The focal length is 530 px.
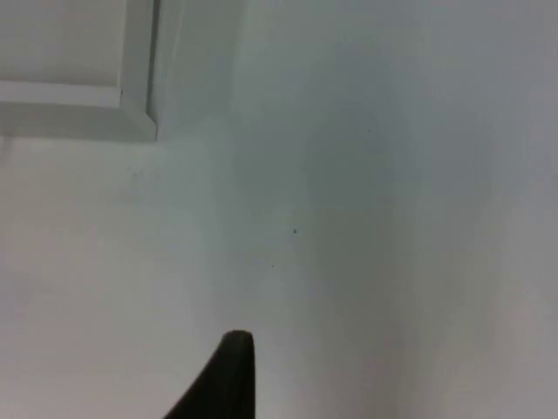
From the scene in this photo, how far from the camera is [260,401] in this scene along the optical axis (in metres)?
0.332

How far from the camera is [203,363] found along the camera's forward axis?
33.7cm

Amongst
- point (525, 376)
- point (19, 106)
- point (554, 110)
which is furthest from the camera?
point (554, 110)

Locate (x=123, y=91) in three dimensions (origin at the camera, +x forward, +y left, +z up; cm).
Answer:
(29.4, 8.5, 7.3)

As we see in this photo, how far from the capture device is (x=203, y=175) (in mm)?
359

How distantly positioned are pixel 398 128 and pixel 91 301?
0.764ft

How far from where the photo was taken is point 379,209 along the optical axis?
353 mm

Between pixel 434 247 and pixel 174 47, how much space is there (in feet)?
0.741

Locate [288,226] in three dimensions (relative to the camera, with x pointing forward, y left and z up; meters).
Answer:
(0.352, -0.007, -0.001)

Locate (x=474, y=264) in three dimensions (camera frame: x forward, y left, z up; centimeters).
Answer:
(34.5, -12.7, -2.5)

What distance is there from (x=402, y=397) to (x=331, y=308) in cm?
6.9

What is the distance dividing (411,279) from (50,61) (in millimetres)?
290

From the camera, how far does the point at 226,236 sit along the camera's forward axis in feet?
1.153

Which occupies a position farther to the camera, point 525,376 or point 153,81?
point 153,81

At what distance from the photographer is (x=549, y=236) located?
0.348m

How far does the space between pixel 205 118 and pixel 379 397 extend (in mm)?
216

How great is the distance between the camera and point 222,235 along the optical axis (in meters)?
0.352

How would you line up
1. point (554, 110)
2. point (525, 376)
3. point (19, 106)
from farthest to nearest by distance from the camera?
1. point (554, 110)
2. point (525, 376)
3. point (19, 106)

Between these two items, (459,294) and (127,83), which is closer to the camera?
(127,83)

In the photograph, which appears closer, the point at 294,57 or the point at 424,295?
the point at 424,295

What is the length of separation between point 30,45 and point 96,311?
19.4cm

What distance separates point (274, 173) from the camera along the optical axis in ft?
1.177

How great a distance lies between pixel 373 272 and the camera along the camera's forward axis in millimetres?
345
